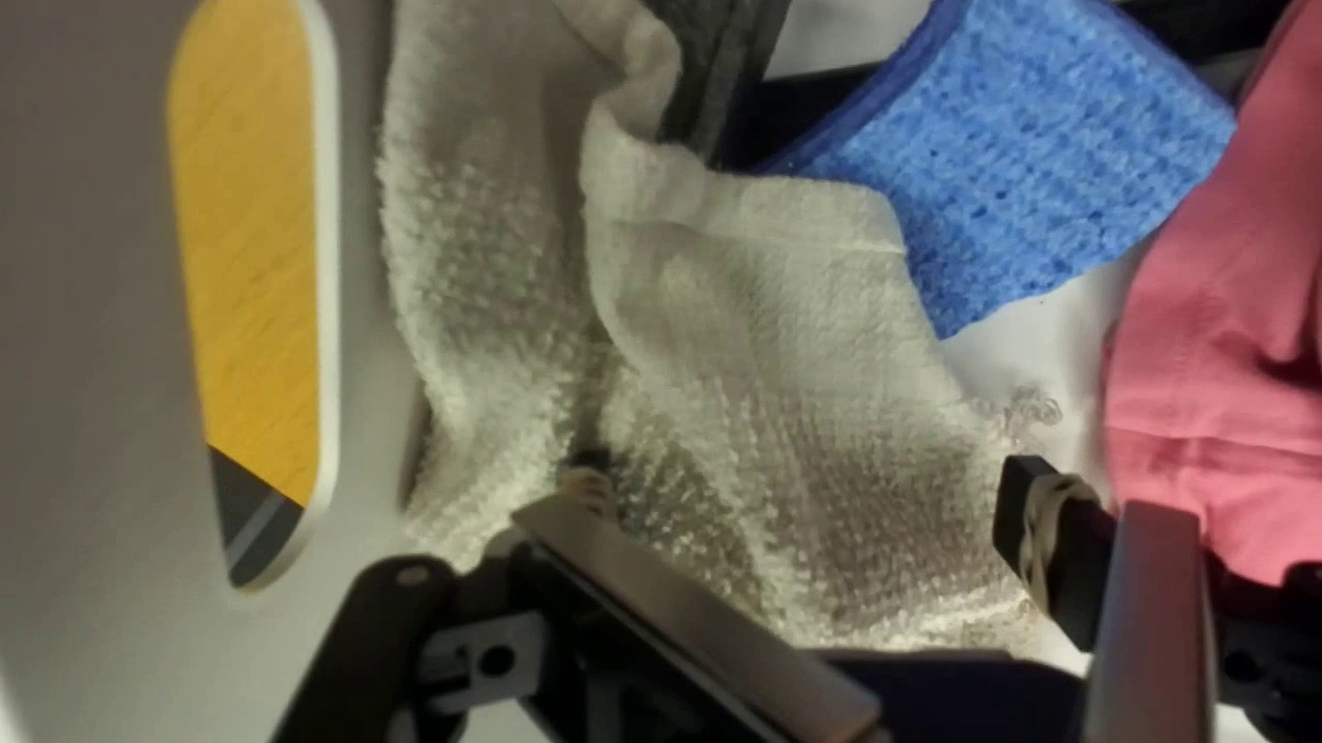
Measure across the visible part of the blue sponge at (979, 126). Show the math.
Physical span ≈ 6.4 cm
Edge pixels: (905, 44), (1103, 264)
Span in pixels = sqrt((1103 - 905)^2 + (264 - 44)^2) = 296 px
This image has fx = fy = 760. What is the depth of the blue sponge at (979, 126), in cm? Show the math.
Distance from the camera = focal length * physical span / span in pixels = 760 * 6.4 / 296 = 16.4 cm
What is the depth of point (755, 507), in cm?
15.1
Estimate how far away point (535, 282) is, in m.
0.15
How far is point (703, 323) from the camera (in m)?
0.15
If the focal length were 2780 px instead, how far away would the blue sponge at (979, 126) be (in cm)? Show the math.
Distance from the camera = focal length * physical span / span in pixels = 2780 * 6.4 / 296 = 60.1 cm
